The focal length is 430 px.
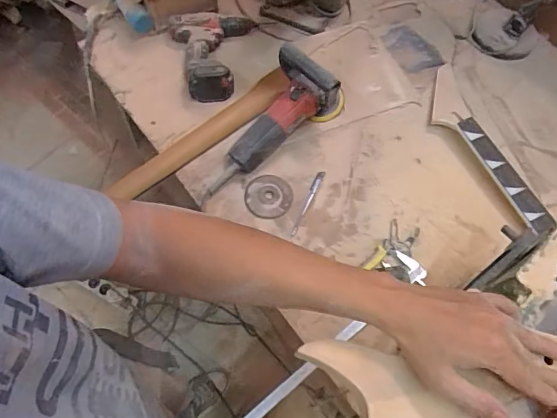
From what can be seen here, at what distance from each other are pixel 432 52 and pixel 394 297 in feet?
2.484

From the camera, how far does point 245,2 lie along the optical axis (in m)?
1.013

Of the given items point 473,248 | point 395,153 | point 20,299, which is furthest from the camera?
point 395,153

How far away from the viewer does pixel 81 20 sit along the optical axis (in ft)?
4.493

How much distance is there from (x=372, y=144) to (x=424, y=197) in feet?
0.479

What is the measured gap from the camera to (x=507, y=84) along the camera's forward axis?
0.921 m

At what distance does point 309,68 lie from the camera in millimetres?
731

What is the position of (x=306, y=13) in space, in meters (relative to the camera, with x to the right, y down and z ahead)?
(0.065, -0.447, 0.966)

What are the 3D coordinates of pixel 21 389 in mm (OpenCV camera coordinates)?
(-170, 120, 285)

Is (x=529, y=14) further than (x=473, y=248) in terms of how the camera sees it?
Yes

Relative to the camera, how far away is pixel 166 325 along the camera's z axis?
4.512ft

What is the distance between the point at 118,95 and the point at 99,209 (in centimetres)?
61.3

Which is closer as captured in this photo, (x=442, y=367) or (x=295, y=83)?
(x=442, y=367)

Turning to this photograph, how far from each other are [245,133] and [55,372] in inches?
21.61

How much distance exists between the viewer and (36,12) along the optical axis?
5.557 feet

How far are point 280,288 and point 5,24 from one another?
1876mm

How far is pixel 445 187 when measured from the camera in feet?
2.684

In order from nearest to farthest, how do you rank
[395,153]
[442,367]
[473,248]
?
[442,367]
[473,248]
[395,153]

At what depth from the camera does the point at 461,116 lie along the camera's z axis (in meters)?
0.853

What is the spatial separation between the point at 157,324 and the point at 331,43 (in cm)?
99.2

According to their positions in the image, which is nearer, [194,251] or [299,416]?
[194,251]

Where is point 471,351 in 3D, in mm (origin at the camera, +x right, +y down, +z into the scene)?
(159, 117, 353)

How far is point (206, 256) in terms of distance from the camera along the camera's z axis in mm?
374
